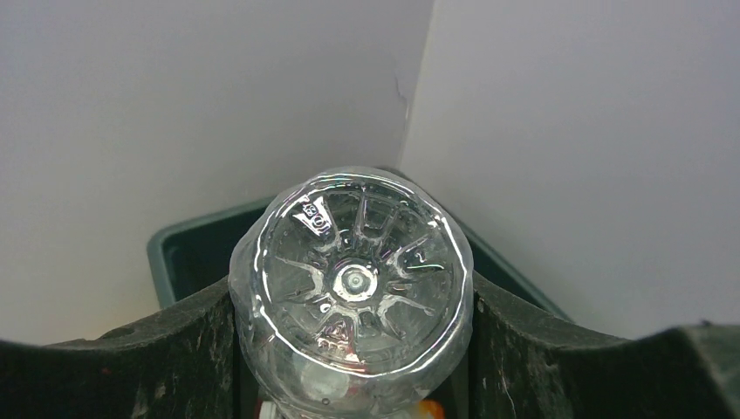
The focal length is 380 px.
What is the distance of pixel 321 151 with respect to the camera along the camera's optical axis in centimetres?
47.7

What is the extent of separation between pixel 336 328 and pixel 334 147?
1.333ft

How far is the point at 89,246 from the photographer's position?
1.318 feet

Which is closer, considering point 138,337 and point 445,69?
point 138,337

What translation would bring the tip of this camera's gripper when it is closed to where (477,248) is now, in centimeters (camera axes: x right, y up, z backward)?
(11.1, -1.8, -22.7)

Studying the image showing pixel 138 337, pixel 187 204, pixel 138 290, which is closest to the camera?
pixel 138 337

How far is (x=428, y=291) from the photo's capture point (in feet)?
0.329

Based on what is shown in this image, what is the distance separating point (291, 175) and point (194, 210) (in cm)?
12.1

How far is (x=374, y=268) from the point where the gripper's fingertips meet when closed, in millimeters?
46

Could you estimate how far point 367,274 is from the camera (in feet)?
0.340

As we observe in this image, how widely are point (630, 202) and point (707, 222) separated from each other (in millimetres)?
50

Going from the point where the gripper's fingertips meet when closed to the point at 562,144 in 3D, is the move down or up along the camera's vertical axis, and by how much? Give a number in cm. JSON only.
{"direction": "up", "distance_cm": 7.9}

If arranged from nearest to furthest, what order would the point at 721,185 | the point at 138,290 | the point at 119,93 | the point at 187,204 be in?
the point at 721,185, the point at 119,93, the point at 187,204, the point at 138,290

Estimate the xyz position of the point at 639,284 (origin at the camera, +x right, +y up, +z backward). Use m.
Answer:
(0.215, -0.058, -0.302)

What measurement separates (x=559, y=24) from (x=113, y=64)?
0.380m

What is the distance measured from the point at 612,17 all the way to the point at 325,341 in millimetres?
327

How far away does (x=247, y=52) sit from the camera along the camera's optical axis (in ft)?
1.181

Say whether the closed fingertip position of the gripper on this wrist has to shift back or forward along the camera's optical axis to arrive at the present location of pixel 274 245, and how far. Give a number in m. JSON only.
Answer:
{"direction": "back", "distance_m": 0.047}

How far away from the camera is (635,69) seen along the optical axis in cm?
27.8

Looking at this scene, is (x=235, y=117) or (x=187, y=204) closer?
(x=235, y=117)

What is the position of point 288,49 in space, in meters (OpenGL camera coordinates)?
(-0.085, 0.163, -0.378)

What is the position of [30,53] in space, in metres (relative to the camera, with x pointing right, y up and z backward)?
(-0.259, 0.120, -0.283)

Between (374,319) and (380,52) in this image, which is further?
(380,52)

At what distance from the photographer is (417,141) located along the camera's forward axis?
515 millimetres

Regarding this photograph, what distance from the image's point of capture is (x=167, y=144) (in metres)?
0.376

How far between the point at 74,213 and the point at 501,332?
43.7 cm

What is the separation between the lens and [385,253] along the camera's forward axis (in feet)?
0.347
